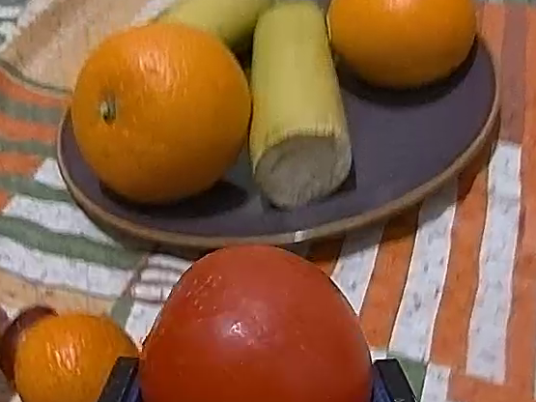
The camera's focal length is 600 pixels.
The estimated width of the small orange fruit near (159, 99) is 6.3 cm.
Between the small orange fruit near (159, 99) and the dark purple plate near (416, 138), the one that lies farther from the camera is the dark purple plate.
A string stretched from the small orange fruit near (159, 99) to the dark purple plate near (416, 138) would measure 10.0 cm.
